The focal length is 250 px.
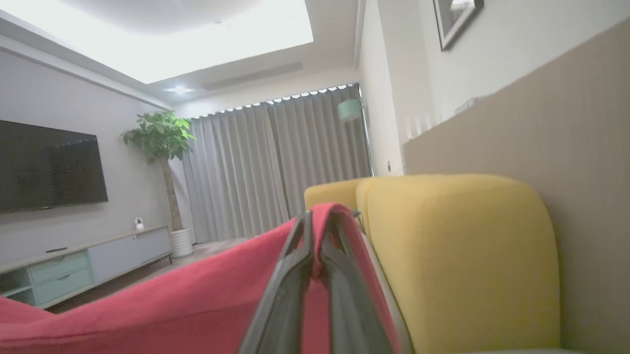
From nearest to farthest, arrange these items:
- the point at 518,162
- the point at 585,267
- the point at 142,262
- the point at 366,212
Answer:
the point at 585,267
the point at 518,162
the point at 366,212
the point at 142,262

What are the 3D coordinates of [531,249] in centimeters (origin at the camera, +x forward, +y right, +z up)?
(47.8, 43.6, -14.5)

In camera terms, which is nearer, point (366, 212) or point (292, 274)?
point (292, 274)

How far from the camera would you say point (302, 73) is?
12.746 ft

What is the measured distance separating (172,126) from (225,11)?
163.3cm

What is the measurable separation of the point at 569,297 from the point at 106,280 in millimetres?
2963

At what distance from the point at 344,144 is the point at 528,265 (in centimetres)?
342.5

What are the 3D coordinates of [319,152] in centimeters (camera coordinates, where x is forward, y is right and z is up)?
(387.5, 6.1, 37.4)

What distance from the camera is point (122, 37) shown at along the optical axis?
8.113 feet

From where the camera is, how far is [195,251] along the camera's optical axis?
3479 millimetres

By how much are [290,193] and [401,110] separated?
242.1cm

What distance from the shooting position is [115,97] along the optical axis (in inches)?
118.53

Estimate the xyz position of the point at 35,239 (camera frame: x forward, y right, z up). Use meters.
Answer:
(1.918, -2.328, -0.515)

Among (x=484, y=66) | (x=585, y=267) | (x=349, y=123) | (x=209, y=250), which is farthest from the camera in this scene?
(x=349, y=123)

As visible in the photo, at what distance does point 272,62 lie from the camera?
346.9cm

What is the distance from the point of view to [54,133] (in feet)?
7.106

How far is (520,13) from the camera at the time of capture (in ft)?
2.897

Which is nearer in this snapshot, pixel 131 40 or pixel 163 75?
pixel 131 40

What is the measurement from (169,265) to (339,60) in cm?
348.8

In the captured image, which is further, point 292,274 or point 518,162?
point 518,162

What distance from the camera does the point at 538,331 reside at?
1.558ft

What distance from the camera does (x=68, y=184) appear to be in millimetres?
2191

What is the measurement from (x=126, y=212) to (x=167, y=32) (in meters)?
2.012
